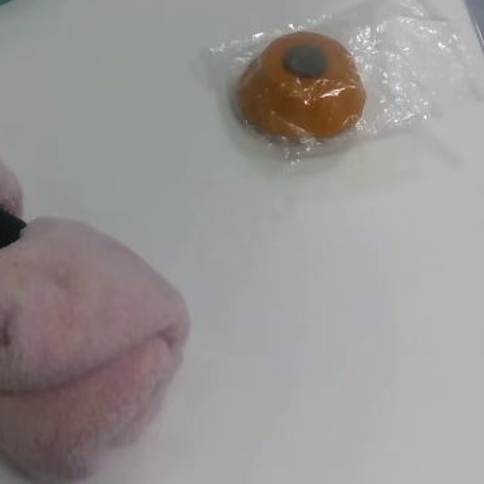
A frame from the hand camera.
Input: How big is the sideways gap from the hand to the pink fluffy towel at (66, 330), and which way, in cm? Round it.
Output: left: 5 centimetres
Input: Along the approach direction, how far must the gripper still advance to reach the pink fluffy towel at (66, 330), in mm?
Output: 144 millimetres
